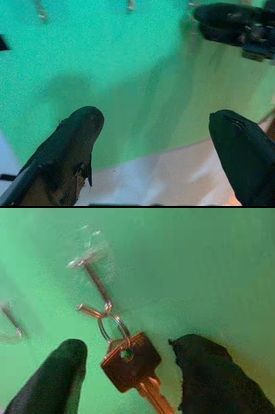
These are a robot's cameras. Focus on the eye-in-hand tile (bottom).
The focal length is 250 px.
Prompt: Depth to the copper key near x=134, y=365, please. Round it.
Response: 4 inches

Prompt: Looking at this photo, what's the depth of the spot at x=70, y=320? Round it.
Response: 5 inches

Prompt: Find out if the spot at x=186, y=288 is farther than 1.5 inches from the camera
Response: Yes

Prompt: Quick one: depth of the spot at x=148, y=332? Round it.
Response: 4 inches

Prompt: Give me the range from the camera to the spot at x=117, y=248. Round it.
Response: 4 inches

